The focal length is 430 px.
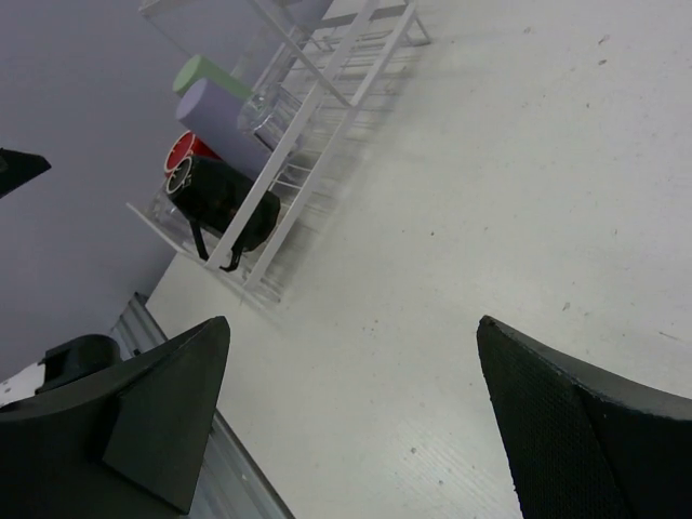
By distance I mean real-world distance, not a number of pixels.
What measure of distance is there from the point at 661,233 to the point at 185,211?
43.2 centimetres

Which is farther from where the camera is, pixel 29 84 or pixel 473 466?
pixel 29 84

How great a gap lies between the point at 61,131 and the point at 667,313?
2.533ft

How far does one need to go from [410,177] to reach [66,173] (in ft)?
1.794

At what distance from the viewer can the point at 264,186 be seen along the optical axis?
1.467 feet

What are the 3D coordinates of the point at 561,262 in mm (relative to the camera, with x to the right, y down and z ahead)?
(155, -3, 317)

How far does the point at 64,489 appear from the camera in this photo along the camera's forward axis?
0.218 feet

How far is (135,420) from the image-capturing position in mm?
87

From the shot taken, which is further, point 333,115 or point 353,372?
point 333,115

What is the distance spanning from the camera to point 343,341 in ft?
1.372

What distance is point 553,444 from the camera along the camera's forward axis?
0.092 metres

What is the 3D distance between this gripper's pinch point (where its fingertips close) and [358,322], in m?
0.271

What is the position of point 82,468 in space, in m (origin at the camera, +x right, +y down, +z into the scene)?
(-0.046, 0.034, 0.070)

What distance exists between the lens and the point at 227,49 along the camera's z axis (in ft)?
2.434

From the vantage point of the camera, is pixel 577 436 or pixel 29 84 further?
pixel 29 84

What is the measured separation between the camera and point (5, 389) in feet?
1.424

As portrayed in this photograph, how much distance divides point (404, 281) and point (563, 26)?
0.294m

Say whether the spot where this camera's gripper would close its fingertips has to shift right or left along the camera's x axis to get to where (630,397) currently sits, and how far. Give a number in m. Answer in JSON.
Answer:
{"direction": "right", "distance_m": 0.052}

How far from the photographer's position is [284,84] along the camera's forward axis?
0.743 metres

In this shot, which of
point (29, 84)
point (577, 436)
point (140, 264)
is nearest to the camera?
point (577, 436)

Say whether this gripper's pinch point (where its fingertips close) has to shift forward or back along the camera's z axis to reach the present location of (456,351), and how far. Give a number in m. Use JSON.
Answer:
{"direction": "forward", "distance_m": 0.191}

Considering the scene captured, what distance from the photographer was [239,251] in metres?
0.498

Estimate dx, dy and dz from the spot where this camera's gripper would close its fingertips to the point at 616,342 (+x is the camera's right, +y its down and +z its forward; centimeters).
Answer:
(17.1, 3.1, 12.3)

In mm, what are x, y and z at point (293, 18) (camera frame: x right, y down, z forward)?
(-105, -425, 724)

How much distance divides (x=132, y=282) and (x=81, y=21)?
416 mm

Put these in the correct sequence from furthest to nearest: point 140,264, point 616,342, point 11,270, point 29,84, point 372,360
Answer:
point 140,264, point 11,270, point 29,84, point 372,360, point 616,342

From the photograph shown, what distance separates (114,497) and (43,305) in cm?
76.9
